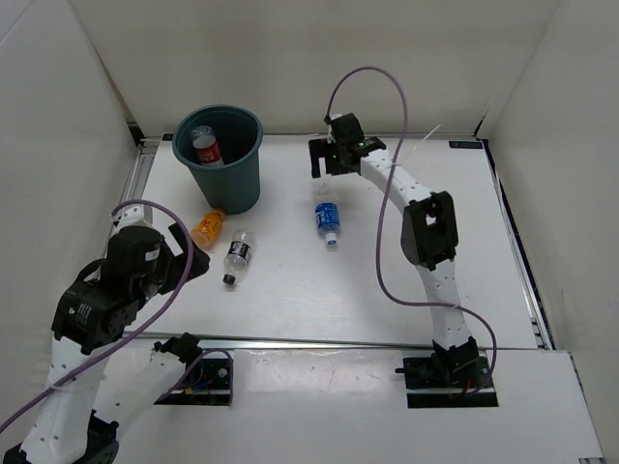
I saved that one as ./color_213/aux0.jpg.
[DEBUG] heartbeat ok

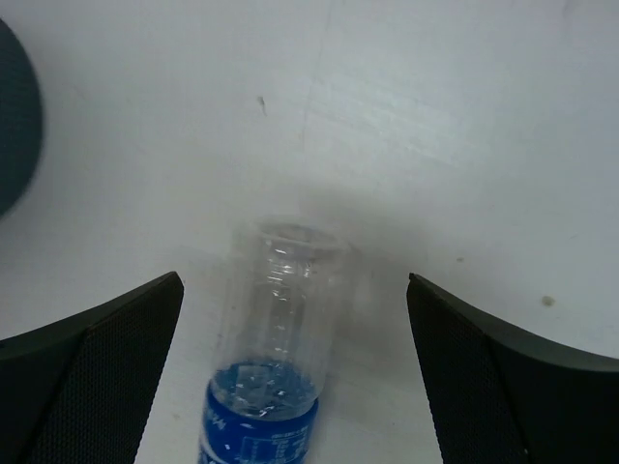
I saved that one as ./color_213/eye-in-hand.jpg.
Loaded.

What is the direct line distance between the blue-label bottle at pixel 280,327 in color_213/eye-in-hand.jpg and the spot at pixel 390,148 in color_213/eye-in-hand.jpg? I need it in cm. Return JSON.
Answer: {"result_cm": 13.5}
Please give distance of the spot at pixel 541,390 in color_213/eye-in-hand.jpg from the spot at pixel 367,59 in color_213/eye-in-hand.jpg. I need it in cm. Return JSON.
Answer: {"result_cm": 20.7}
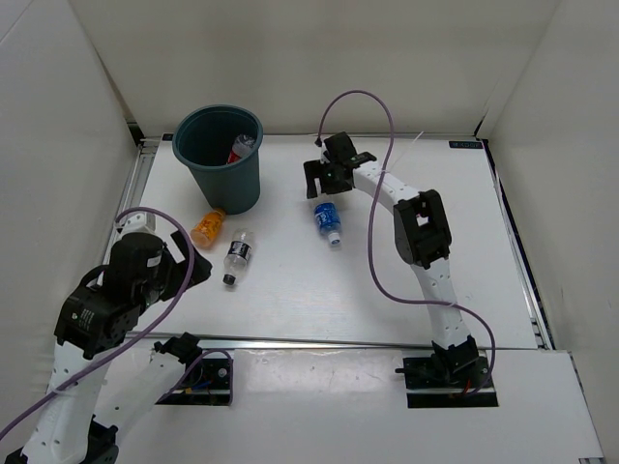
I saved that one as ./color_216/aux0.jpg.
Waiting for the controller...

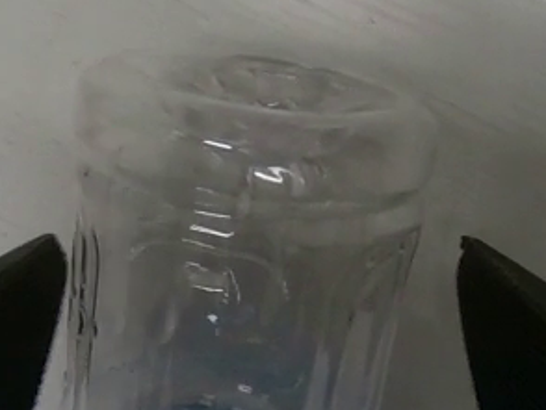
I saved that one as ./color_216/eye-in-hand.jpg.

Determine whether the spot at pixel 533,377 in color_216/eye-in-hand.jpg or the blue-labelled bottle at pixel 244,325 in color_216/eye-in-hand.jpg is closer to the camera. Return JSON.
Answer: {"result": "spot at pixel 533,377 in color_216/eye-in-hand.jpg"}
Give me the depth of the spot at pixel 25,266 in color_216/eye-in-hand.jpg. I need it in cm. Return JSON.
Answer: {"result_cm": 12.8}
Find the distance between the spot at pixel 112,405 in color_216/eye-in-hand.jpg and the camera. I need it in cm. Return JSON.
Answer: {"result_cm": 15.8}
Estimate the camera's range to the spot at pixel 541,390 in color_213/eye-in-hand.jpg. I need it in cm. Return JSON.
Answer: {"result_cm": 6.3}
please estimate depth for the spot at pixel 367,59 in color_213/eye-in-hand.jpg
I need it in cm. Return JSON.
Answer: {"result_cm": 22.3}
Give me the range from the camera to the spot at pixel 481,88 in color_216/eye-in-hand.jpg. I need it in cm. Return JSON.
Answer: {"result_cm": 15.2}
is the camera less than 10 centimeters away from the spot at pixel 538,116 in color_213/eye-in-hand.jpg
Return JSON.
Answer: {"result": false}
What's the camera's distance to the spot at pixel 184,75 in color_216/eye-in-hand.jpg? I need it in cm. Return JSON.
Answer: {"result_cm": 16.5}
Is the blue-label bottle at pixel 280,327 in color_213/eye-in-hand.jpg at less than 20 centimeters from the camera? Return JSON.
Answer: {"result": false}
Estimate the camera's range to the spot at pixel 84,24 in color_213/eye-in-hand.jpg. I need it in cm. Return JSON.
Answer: {"result_cm": 24.7}
